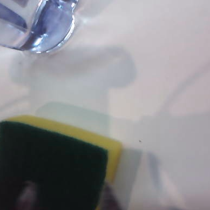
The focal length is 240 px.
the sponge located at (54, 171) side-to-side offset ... Left: 1.4 cm
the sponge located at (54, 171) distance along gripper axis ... 2.9 cm
